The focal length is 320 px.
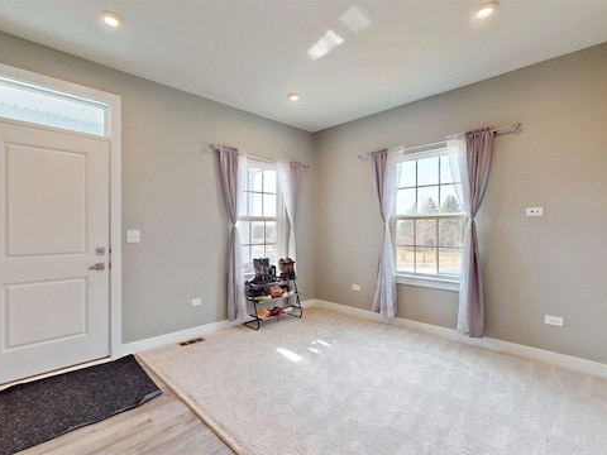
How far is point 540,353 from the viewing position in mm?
3098

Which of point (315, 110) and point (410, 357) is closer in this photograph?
point (410, 357)

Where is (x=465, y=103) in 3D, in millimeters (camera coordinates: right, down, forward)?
(1715, -1333, 3543)

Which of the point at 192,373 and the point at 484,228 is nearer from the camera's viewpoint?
the point at 192,373

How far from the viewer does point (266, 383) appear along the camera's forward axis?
2.46m

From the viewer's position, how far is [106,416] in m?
1.96

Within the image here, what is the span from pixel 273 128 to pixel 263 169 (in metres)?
0.60

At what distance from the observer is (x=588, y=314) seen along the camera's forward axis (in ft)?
9.51

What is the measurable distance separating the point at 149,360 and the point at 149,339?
335 mm

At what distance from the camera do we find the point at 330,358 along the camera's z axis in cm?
298

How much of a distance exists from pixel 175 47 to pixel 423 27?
1.97 meters

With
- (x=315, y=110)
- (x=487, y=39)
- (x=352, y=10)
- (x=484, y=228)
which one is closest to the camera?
(x=352, y=10)

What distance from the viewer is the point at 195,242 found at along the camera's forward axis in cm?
346

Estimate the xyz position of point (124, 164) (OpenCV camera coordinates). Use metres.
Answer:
(-1.73, -0.60, 2.89)

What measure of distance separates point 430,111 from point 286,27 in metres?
2.13

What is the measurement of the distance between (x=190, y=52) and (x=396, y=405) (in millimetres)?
3193

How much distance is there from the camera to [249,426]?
6.32 ft

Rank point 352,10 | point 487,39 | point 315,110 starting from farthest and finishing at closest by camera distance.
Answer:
point 315,110
point 487,39
point 352,10

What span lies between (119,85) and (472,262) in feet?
12.7

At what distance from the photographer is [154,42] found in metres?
2.48

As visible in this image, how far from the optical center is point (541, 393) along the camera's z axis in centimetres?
248

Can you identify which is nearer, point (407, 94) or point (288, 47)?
point (288, 47)

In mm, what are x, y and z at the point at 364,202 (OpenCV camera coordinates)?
(811, -337, 4394)
